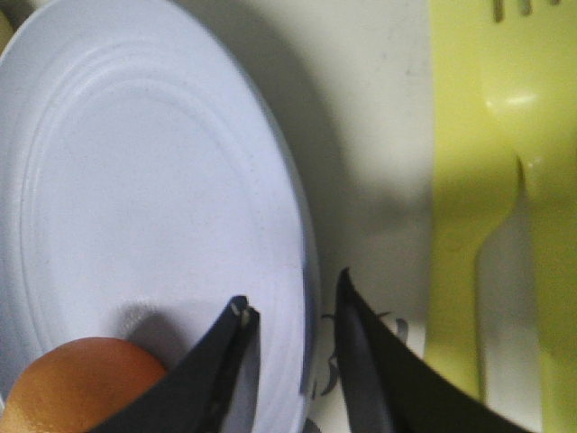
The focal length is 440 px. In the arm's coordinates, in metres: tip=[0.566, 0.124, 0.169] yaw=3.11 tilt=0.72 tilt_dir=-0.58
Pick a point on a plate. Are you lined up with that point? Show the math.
Plate: pixel (153, 205)
Spot straight below the gripper: (303, 325)
Offset right in the image ~ -0.093 m
Offset up in the image ~ 0.033 m
Image right, in the arm's axes = (cos(yaw), sin(yaw)) = (cos(3.11), sin(3.11)) = (-1.000, 0.032)
Image up, in the arm's axes = (-sin(yaw), cos(yaw)) = (-0.032, -1.000)
Move = offset right * image right + offset up * image up = -0.093 * (-1.000, 0.032) + 0.033 * (-0.032, -1.000) = (0.092, -0.036) m
Target = tip + move = (0.566, 0.124) + (0.092, -0.036) = (0.658, 0.088) m
Distance to move = sqrt(0.092**2 + (-0.036)**2) = 0.099 m
Lined up (within 0.02 m)? 0.099 >= 0.02, so no
